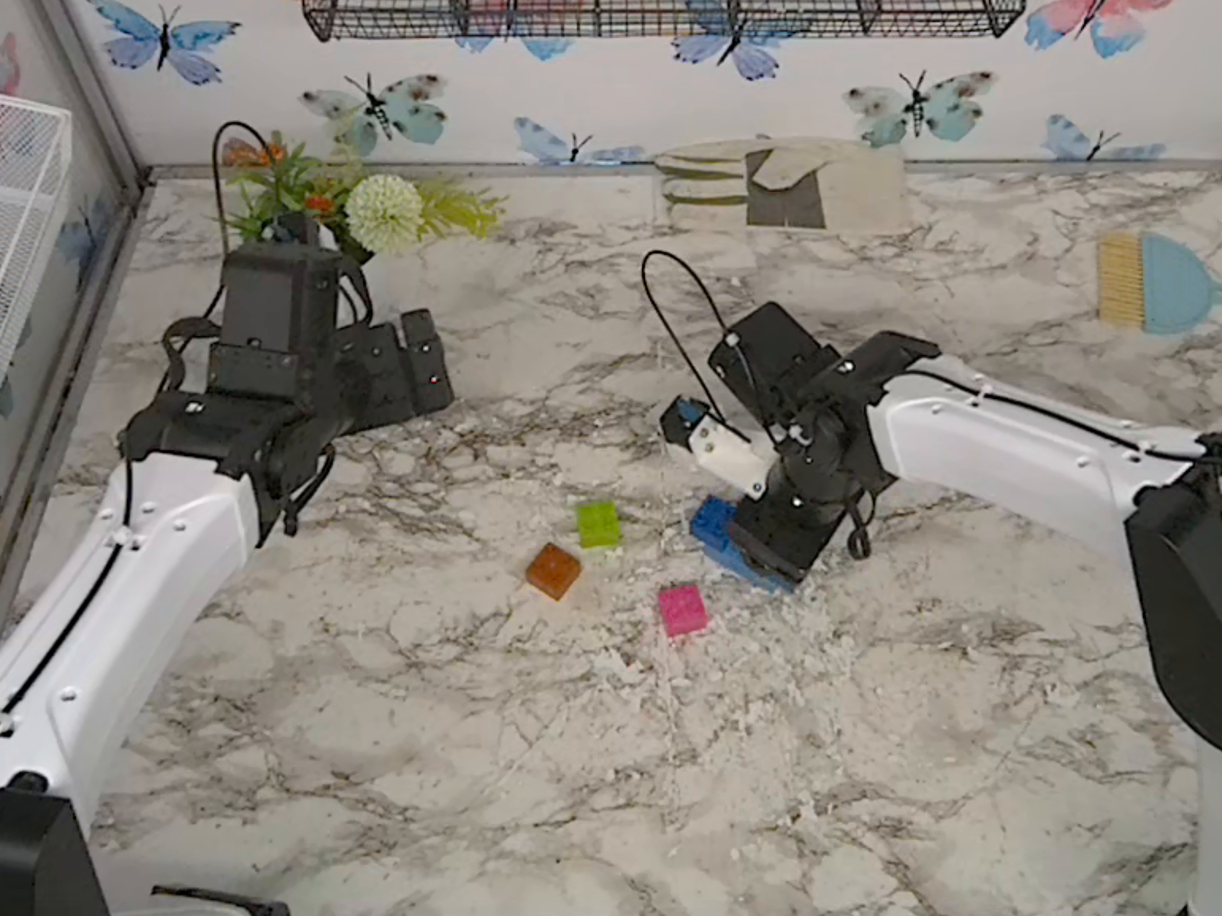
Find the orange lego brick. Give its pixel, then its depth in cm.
(555, 572), 94.3 cm
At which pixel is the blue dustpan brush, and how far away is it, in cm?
(1146, 282), 114.0 cm
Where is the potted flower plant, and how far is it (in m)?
(362, 211), 0.976 m
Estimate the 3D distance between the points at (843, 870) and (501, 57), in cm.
76.1
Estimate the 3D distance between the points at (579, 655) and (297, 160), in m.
0.460
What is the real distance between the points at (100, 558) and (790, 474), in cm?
43.5
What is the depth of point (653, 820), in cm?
83.7
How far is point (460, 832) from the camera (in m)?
0.832
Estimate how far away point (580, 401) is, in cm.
105.7
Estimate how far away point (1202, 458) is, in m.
0.545
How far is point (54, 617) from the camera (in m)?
0.487
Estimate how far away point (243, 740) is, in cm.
87.2
